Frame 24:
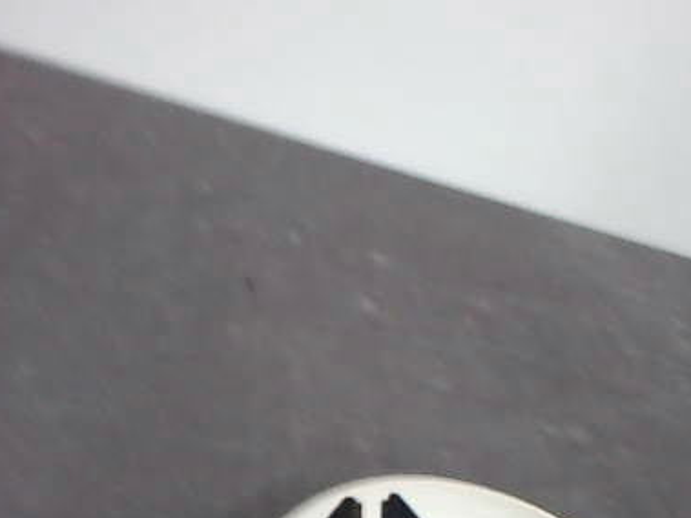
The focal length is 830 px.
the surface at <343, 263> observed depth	22.3 inches
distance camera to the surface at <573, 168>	30.8 inches
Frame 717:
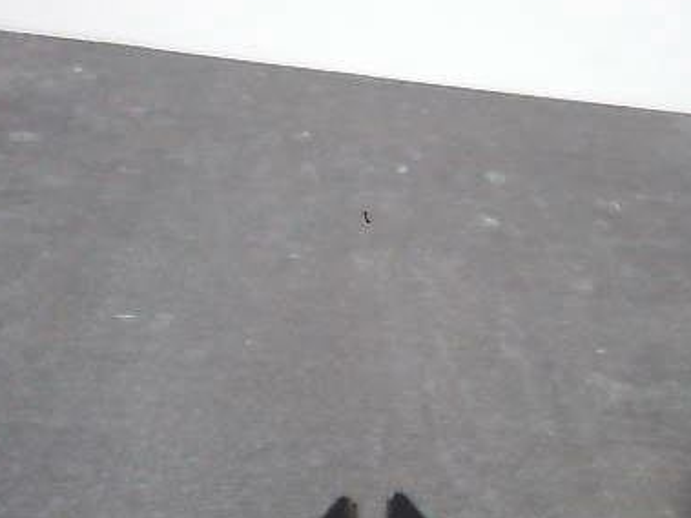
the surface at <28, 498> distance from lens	10.6 inches
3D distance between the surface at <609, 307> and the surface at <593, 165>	8.2 inches
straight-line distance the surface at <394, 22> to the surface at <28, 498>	21.2 inches
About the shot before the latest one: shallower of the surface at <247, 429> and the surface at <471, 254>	the surface at <247, 429>
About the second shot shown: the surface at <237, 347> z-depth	14.1 inches
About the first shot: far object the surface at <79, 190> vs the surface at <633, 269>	the surface at <633, 269>
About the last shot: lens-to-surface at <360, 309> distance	15.6 inches
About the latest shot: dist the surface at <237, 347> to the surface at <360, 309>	2.7 inches
